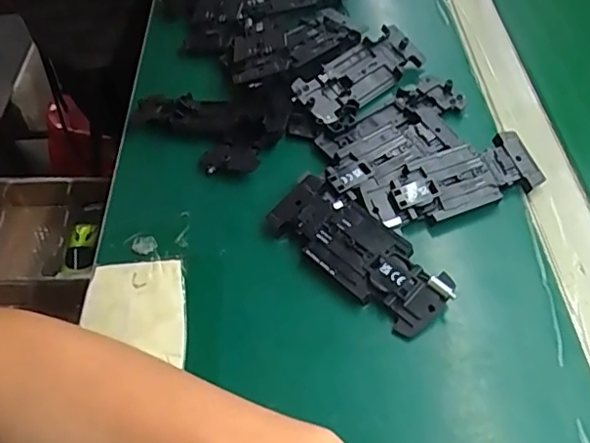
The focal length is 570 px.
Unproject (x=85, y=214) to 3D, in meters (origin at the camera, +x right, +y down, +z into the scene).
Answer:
(-0.266, -0.009, 0.718)

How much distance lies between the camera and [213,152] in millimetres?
426

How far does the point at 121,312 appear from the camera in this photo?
0.355 metres

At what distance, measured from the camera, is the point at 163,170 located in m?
0.430

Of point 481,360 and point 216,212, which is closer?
point 481,360

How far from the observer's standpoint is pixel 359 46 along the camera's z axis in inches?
18.88

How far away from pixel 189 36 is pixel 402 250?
0.296 m

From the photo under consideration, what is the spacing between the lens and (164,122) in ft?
1.490

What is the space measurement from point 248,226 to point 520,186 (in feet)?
0.630

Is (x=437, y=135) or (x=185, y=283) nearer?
(x=185, y=283)

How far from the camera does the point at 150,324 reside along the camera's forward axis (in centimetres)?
35.0

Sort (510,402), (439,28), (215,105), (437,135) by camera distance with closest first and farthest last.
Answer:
(510,402), (437,135), (215,105), (439,28)

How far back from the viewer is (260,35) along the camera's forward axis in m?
0.495

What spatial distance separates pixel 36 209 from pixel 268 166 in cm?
44.4

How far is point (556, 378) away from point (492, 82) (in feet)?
0.834

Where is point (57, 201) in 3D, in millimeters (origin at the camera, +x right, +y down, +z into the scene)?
(-303, -25, 721)

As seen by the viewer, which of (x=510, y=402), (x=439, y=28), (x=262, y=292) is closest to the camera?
(x=510, y=402)

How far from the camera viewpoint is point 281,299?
369mm

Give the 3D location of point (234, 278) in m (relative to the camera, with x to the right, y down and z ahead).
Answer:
(-0.040, 0.038, 0.378)

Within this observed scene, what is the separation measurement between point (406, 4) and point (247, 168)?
25.3cm

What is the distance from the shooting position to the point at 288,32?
19.31 inches

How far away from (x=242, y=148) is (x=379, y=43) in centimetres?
15.7

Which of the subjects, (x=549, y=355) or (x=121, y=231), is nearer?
(x=549, y=355)
